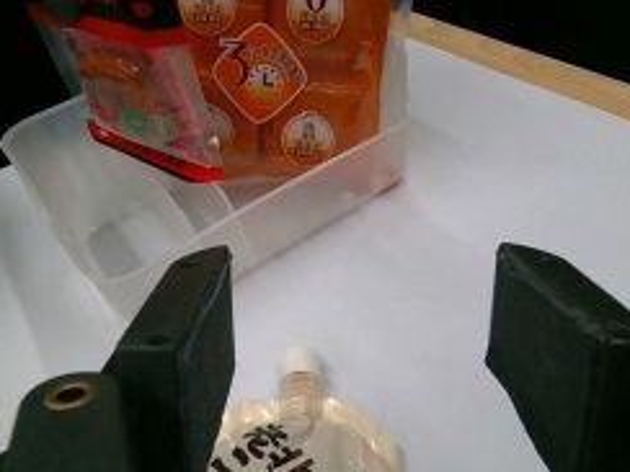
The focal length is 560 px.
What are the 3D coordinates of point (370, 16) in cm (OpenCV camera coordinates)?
(3.3, -13.2, 33.9)

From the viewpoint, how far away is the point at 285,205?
333mm

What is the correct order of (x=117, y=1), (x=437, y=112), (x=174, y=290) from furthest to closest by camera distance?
(x=437, y=112) > (x=117, y=1) > (x=174, y=290)

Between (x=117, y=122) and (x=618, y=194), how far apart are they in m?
0.307

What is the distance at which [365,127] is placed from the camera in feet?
1.219

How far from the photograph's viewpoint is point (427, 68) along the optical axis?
1.685ft

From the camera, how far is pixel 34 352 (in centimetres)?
33.5

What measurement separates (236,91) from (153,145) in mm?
76

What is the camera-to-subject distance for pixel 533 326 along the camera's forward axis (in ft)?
0.282

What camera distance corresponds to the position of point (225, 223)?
312mm

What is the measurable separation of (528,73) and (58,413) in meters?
0.521

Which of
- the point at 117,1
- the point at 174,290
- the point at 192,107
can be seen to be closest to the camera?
the point at 174,290

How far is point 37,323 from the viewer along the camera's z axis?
353 millimetres

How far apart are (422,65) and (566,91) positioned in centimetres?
12.7

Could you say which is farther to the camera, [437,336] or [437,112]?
[437,112]

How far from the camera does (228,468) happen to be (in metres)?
0.242

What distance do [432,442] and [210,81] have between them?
10.09 inches

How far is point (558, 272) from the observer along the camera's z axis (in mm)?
88

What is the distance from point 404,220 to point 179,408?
0.998 feet

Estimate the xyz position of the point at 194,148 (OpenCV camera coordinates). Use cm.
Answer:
(-6.4, -4.7, 30.1)

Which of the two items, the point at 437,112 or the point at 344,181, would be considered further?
the point at 437,112

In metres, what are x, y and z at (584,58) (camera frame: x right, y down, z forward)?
(0.747, -0.493, 1.555)
